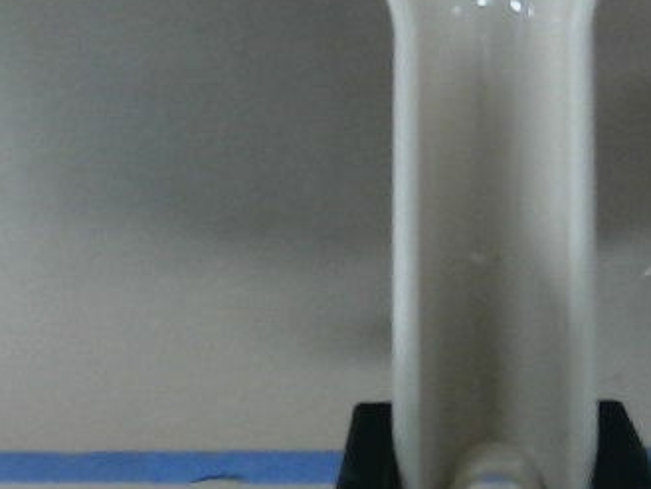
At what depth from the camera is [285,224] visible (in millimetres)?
241

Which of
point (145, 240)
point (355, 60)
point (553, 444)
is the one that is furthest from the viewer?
point (145, 240)

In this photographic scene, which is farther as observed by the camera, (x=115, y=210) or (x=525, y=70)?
(x=115, y=210)

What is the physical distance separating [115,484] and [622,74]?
17.6 cm

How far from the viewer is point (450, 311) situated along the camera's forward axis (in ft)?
0.52

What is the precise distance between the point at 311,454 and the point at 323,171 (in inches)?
3.10

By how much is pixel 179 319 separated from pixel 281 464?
0.161ft

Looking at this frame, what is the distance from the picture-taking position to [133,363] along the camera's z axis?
257 mm

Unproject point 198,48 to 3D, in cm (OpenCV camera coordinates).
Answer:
(-3.1, -4.8, 23.3)

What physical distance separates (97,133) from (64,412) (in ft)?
0.26

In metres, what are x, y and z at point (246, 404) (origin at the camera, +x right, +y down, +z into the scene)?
(-0.021, 0.044, 0.255)

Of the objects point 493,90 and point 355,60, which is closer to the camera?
point 493,90

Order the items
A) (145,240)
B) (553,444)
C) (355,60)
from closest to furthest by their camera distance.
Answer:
(553,444) < (355,60) < (145,240)

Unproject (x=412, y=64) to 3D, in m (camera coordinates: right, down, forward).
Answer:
(0.014, -0.029, 0.150)

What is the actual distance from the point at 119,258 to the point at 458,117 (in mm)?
124

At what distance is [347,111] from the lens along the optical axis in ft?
0.76

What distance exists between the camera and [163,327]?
25.3 cm

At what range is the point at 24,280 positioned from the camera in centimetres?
25.5

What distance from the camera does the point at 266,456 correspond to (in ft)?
0.85

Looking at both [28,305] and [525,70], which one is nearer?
[525,70]

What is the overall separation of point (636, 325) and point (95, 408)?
0.15 metres

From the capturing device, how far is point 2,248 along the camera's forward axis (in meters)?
0.25

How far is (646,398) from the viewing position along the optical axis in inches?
9.35
